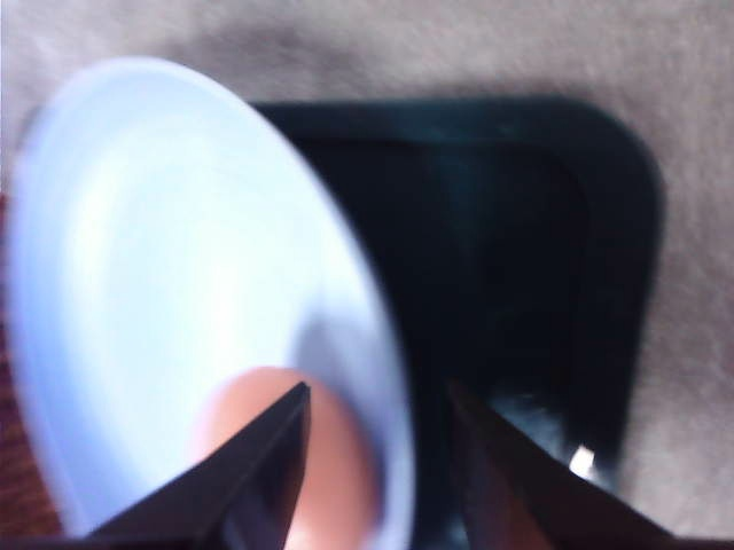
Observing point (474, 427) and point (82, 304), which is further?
point (82, 304)

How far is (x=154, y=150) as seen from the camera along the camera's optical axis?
17.6cm

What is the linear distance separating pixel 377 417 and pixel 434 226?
0.050m

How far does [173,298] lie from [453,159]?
0.416 ft

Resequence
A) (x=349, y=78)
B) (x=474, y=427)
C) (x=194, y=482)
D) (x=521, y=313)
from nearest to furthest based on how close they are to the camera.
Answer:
(x=194, y=482) → (x=474, y=427) → (x=521, y=313) → (x=349, y=78)

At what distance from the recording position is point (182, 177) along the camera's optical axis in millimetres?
177

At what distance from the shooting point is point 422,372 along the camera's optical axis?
0.143m

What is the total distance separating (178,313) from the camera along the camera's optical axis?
199mm

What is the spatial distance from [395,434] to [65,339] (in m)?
0.180

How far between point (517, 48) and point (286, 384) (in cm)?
9.4

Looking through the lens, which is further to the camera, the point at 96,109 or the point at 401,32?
the point at 96,109

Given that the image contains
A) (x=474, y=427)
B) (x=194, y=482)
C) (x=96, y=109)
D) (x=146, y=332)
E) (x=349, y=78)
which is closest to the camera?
(x=194, y=482)

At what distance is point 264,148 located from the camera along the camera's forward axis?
5.89 inches

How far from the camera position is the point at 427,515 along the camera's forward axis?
150 mm

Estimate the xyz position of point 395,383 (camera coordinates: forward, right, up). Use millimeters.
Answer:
(126, 4, -27)

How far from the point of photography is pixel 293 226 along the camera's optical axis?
0.152 meters

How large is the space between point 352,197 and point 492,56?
5.1 centimetres

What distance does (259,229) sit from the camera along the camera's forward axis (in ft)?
0.531

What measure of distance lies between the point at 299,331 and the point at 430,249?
5.0cm

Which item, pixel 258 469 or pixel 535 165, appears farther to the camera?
pixel 535 165

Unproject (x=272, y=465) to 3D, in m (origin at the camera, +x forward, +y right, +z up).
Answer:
(0.089, -0.018, -0.033)

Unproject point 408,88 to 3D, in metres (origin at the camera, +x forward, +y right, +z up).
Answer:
(0.134, 0.008, 0.048)

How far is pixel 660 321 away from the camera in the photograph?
110 mm
